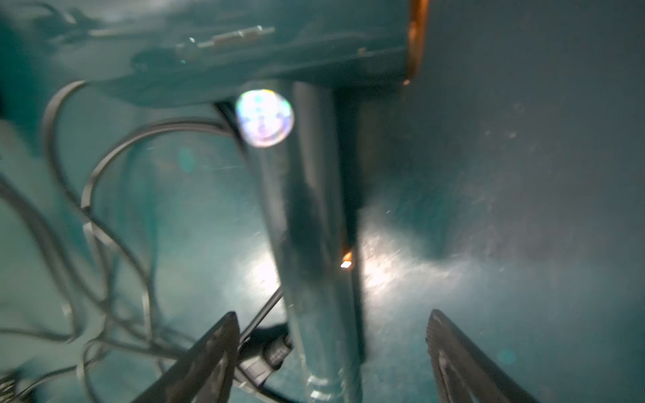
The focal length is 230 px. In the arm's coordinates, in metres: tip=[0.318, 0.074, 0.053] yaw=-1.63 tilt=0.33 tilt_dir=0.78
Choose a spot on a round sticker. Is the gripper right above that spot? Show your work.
Round sticker: at (265, 112)
Spot straight below the gripper: (338, 305)
Gap right in the image ≈ -0.023 m
Gap up in the image ≈ 0.079 m
Image right, in the arm's axes = (cos(yaw), sin(yaw)) = (cos(-1.63), sin(-1.63)) = (-0.059, -0.998)
Image up, in the arm's axes = (-sin(yaw), cos(yaw)) = (0.998, -0.059)
Move = gap right × image right + gap up × image up = -0.023 × (-0.059, -0.998) + 0.079 × (0.998, -0.059) = (0.080, 0.018) m
New position = tip + move = (0.318, 0.074) + (0.080, 0.018) = (0.398, 0.092) m
Length of the move = √(0.080² + 0.018²) = 0.082 m
Lined up (within 0.02 m)? 0.082 ≥ 0.02, so no
